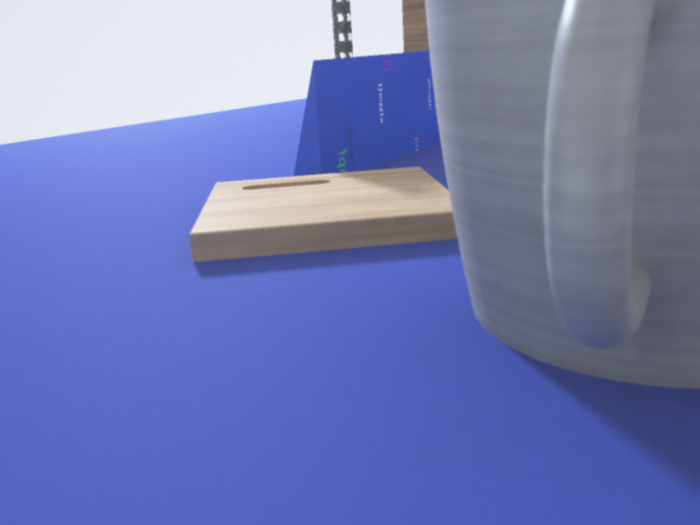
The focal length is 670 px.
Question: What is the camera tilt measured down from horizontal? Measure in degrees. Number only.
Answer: 18

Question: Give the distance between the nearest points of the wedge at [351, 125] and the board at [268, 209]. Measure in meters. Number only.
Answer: 0.028

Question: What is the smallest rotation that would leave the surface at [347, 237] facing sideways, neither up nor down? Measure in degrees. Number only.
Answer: 0

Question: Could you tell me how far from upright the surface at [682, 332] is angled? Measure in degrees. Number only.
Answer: 11

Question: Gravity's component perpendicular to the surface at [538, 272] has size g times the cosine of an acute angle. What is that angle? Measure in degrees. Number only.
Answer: 80

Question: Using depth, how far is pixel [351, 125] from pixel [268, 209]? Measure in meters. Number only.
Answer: 0.119

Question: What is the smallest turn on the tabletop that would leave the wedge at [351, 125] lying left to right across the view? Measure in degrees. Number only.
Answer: 57

